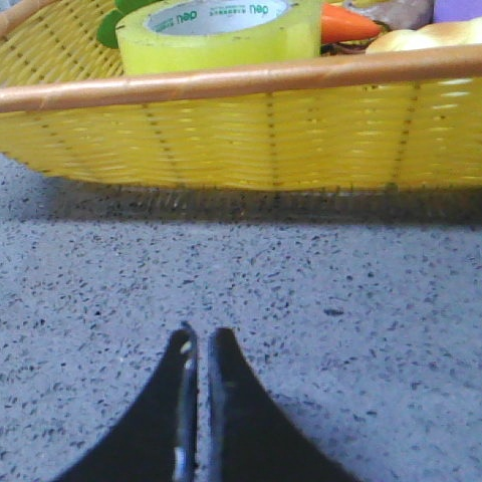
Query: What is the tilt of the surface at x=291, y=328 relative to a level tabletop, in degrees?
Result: 0
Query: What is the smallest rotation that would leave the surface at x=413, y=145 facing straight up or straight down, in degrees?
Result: 62
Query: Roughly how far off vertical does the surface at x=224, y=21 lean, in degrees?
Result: 14
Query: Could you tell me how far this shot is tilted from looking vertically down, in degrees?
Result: 50
